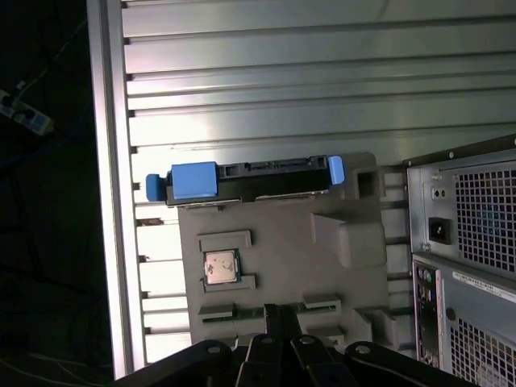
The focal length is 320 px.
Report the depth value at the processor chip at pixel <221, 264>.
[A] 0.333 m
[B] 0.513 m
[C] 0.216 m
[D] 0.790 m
A
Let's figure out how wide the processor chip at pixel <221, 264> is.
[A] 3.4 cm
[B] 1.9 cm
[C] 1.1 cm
A
